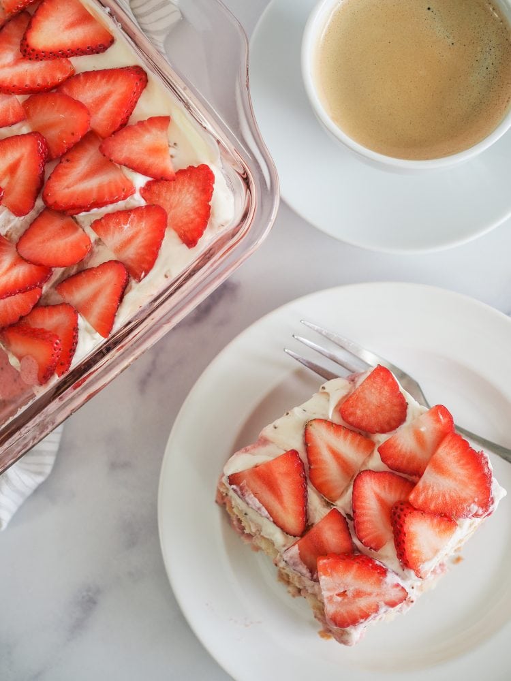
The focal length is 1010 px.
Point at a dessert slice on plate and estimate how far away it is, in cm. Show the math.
Pixel: (360, 498)
Opposite edges: (235, 527), (490, 468)
Apparent size = sqrt((490 - 235)^2 + (527 - 468)^2) = 262 px
Physical size ≈ 10.0 cm
Distance = focal length * physical size / apparent size = 1010 * 10.0 / 262 = 38.5 cm
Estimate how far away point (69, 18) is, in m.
0.37
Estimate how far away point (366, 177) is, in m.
0.41
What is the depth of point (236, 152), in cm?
38.5
